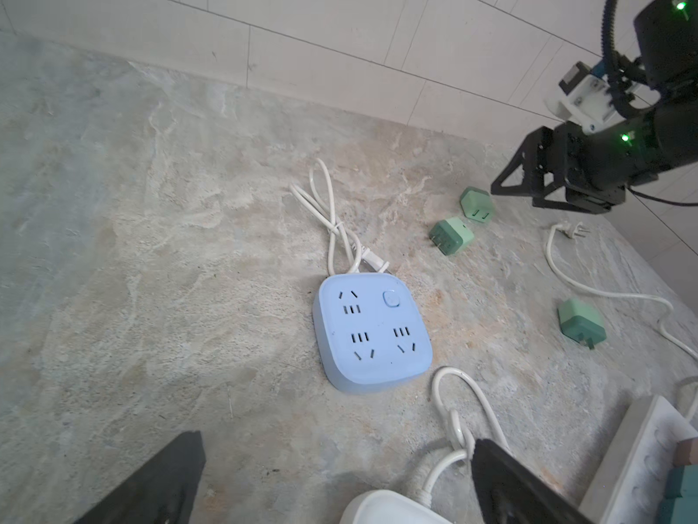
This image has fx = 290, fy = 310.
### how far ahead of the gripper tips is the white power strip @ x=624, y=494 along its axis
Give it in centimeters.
7.7 centimeters

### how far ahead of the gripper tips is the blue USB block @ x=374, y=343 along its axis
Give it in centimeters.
13.5 centimeters

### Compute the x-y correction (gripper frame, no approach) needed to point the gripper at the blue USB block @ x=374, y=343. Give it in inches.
1.3 inches right / 2.7 inches down

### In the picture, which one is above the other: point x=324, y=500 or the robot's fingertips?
The robot's fingertips

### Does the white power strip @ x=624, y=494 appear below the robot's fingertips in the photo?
Yes

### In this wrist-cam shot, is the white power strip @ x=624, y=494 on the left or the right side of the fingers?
Right

